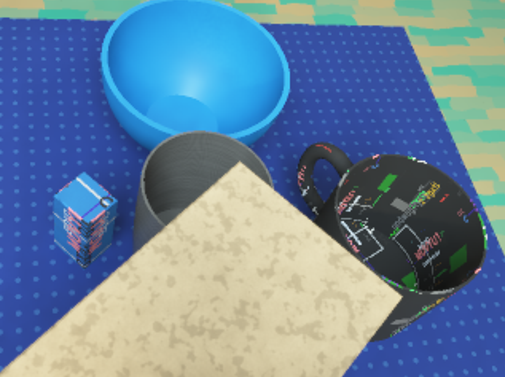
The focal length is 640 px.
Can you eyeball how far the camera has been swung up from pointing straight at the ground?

approximately 35 degrees

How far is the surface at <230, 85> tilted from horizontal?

approximately 53 degrees

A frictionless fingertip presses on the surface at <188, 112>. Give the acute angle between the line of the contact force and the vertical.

approximately 0 degrees

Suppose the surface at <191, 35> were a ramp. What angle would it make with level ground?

approximately 69 degrees

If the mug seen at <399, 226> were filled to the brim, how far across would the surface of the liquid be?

approximately 82 millimetres

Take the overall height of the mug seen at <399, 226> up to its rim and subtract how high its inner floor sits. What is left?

approximately 74 millimetres

